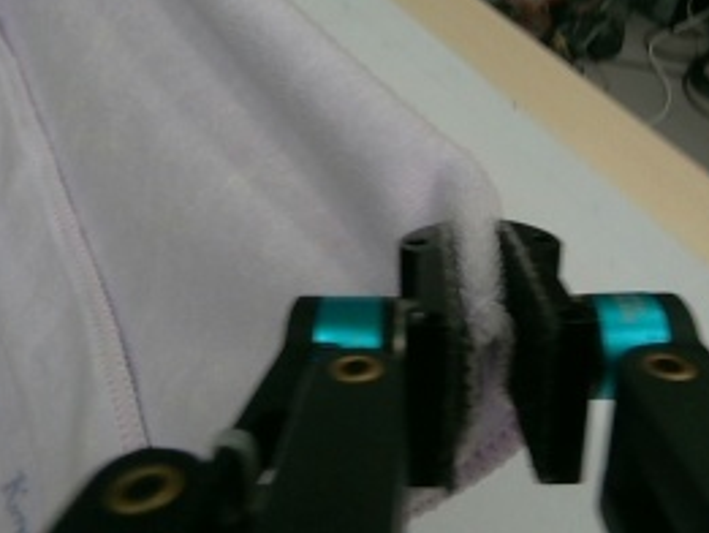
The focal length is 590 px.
What distance separates point (433,401) from the camera? Measure in mm. Leave out the unit.
82
Is point (566,518) at less than 100mm from the camera? Yes or no?
no
how much behind point (392,126) is point (93,23)
Measure in mm. Leave out the unit.
100
How long would a straight line from point (498,344) to point (427,382) be? Measure in mm. Leave out the unit.
21
What distance separates point (427,382) from the camera? Measure in mm. Leave out the unit.
82
How far back from point (498,344) is point (672,262) along the optical axis? Measure in mm. Leave out the unit.
196
Give the 3D distance separating point (672,262) and point (433,401). Measure in mm. Leave out the unit.
263
